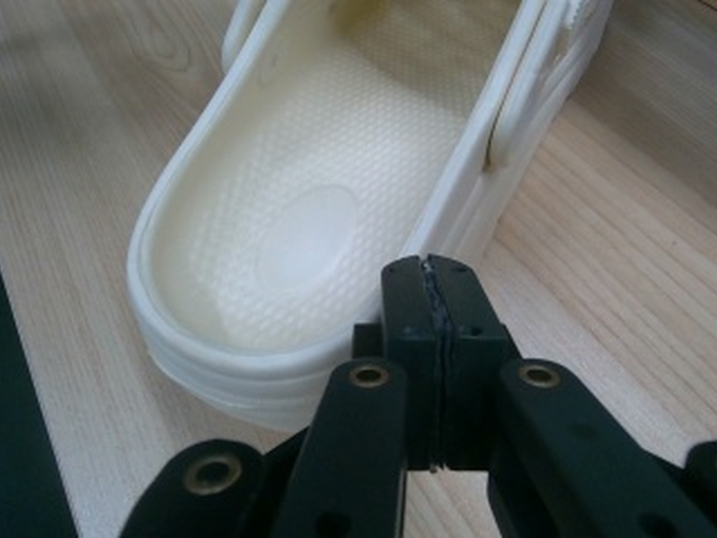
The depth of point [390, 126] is 19.3 cm.
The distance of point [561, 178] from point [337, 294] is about 10.0 cm.
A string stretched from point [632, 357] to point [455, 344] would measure 10.3 cm.
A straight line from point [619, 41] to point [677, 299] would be 13.5 cm long.
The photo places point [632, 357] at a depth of 14.8 cm.
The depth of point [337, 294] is 15.6 cm.
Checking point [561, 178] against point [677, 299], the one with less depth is point [677, 299].
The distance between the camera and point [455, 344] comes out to 7.4 cm.
